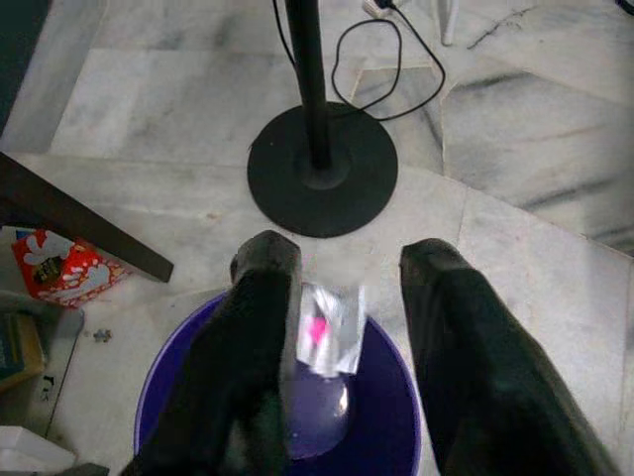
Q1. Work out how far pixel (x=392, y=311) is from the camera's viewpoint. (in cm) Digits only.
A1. 68.3

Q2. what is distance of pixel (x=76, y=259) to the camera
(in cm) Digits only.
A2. 62.1

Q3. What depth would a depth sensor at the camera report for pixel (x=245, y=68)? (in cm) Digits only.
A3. 85.9

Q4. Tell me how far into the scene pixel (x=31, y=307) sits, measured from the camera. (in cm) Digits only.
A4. 69.3

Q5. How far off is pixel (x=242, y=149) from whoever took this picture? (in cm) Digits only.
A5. 80.1

